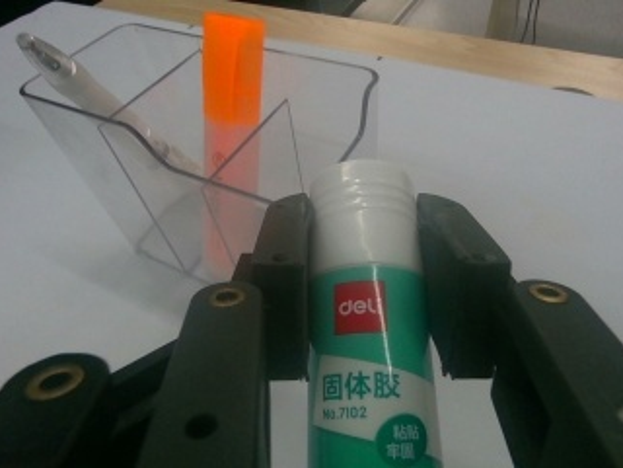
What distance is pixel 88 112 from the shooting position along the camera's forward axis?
153mm

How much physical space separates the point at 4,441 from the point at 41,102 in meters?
0.148

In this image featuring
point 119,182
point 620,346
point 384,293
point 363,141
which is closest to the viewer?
point 620,346

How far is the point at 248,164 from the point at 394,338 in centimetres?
10.9

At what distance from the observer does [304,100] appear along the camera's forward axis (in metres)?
0.176

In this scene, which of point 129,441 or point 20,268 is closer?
point 129,441

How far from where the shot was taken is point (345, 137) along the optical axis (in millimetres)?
182

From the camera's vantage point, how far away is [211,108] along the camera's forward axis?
6.74 inches

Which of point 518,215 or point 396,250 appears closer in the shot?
point 396,250

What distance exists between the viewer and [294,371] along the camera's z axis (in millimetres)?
82

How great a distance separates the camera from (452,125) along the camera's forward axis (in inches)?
11.15

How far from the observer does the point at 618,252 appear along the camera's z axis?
20.8cm

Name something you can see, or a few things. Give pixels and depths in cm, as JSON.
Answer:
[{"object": "white pen", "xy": [96, 92], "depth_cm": 14.9}, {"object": "glue stick", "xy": [368, 322], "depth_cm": 8.3}]

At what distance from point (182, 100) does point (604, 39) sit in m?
1.862

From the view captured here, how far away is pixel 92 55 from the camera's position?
18.7 centimetres

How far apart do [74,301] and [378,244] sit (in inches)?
7.68

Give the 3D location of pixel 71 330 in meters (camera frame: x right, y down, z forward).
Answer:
(-0.119, 0.048, 0.215)

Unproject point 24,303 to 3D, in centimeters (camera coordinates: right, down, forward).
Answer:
(-15.0, 3.6, 22.8)
